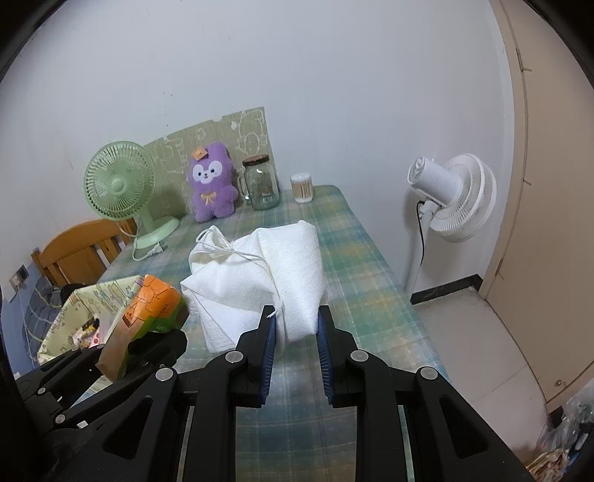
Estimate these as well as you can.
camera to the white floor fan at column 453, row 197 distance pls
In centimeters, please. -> 52.2
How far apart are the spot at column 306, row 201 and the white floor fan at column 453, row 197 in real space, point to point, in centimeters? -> 42.7
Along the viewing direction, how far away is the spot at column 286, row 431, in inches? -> 6.8
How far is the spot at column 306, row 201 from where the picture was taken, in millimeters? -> 597
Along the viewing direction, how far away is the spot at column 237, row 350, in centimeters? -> 8.2
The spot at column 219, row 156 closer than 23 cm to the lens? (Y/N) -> N
